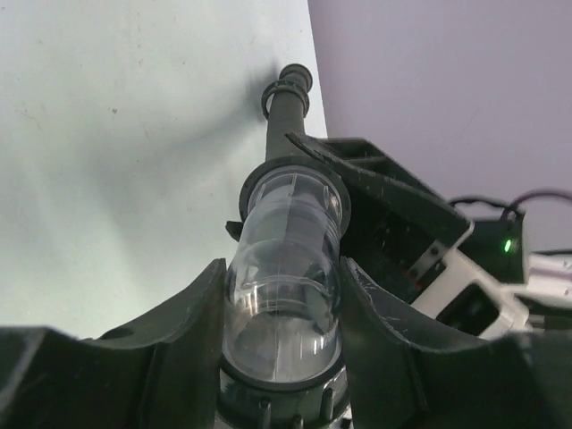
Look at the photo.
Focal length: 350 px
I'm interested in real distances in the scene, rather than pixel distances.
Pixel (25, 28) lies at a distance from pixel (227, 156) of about 9 in.
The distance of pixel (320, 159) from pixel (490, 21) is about 25 in.
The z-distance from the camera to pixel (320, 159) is 8 in.
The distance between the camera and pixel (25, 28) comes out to 9 in.
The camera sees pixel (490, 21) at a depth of 25 in.
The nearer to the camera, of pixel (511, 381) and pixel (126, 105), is pixel (511, 381).
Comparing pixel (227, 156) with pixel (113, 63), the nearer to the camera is pixel (113, 63).
